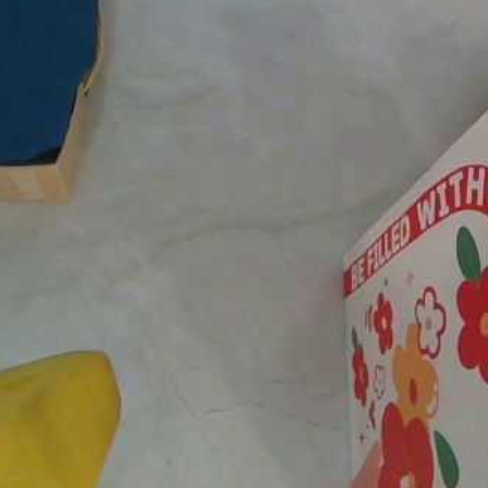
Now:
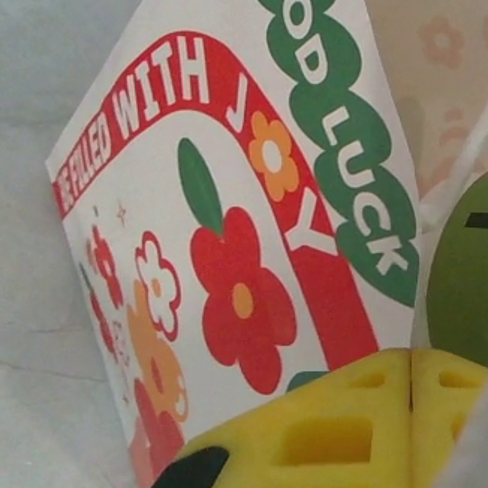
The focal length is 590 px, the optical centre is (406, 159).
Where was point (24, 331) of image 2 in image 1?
[265, 380]
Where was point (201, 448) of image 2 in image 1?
on the gripper
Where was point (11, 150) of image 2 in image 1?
[259, 246]
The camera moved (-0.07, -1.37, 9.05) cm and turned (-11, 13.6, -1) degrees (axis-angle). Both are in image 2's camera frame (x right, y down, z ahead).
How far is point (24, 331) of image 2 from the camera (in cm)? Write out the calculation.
Match in image 1: (265, 380)
Lens distortion: too large to triangulate
Estimated depth: about 27.7 cm
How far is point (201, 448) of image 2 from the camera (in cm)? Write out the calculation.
Match in image 1: it moves with the camera, so can't triangulate
Estimated depth: about 6.3 cm
